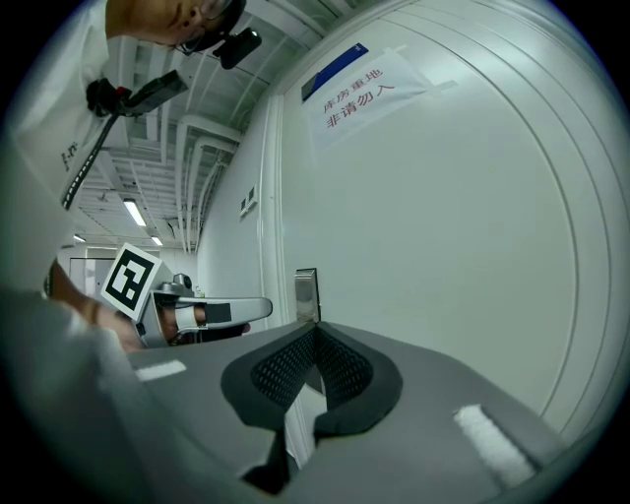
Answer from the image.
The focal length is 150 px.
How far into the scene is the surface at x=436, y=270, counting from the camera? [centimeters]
16.6 centimeters

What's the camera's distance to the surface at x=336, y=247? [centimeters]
29.4 centimeters

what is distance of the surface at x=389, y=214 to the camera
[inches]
8.6 inches

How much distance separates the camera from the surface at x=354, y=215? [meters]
0.263 meters

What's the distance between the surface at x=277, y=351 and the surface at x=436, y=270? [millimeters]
208 millimeters

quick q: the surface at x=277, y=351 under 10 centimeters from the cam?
Yes

